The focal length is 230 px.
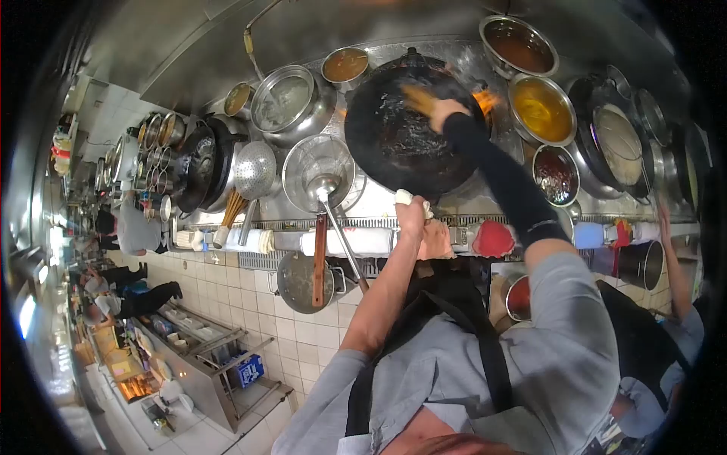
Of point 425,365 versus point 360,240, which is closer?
point 425,365

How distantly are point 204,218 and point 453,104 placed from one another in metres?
1.340

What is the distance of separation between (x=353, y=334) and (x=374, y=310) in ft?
0.212

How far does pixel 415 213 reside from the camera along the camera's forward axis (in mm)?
553

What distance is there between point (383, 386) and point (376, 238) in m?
0.537

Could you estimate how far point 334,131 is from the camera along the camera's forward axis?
87.9cm

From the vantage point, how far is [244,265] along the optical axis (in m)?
1.850

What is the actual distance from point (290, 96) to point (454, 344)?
965 mm

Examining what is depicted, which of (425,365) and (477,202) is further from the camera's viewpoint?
(477,202)

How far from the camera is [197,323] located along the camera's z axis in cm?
178.9

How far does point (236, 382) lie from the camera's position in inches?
53.88

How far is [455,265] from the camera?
135.7cm

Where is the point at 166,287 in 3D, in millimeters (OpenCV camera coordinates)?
(-2610, 802, 2193)

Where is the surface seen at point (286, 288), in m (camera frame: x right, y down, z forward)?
(-0.383, 0.303, 1.092)

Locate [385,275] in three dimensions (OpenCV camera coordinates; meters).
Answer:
(0.048, 0.102, 0.490)

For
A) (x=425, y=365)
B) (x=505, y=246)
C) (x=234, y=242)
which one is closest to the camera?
(x=425, y=365)

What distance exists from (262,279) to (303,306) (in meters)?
0.887

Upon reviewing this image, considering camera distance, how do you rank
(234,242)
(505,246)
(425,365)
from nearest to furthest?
(425,365)
(505,246)
(234,242)

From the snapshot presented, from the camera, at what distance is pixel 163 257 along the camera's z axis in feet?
7.283

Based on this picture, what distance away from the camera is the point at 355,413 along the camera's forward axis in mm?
212

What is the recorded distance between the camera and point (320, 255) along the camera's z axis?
75.8 centimetres

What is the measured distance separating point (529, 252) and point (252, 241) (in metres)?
0.900
